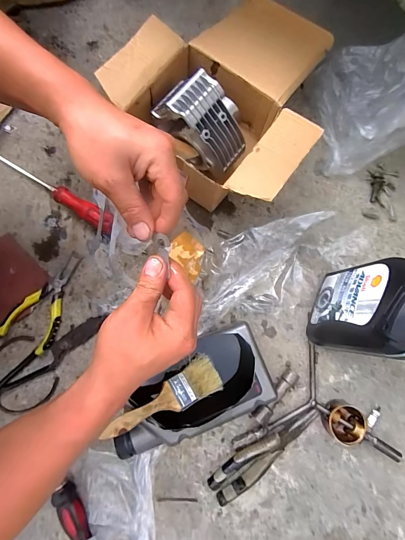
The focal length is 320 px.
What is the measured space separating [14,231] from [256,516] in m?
0.566

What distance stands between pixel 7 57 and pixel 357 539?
70.2cm

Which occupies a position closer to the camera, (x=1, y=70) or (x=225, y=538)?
(x=1, y=70)

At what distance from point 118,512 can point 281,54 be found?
701 millimetres

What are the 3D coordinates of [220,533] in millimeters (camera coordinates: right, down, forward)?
(24, 370, 478)

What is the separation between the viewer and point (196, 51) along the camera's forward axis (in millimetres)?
453

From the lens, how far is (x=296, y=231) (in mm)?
505

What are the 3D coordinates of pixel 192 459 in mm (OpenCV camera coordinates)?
(-15, 274, 486)

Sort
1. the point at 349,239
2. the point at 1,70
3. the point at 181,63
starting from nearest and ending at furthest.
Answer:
the point at 1,70, the point at 181,63, the point at 349,239

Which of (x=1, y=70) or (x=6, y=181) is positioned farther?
(x=6, y=181)

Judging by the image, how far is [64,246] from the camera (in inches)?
20.46

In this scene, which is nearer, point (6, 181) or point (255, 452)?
point (255, 452)

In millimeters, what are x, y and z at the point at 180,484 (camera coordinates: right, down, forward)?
(-32, 306, 480)

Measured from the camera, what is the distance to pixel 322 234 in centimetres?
53.5

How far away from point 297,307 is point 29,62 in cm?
45.5

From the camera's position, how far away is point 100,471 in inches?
18.67

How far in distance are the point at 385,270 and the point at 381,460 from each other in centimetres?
30.0

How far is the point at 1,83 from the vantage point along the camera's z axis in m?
0.252

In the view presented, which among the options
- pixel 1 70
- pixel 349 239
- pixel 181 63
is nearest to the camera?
pixel 1 70

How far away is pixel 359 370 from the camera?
0.513m

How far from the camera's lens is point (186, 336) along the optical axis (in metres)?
0.270

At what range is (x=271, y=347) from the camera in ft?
1.689

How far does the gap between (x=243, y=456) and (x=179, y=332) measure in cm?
29.4
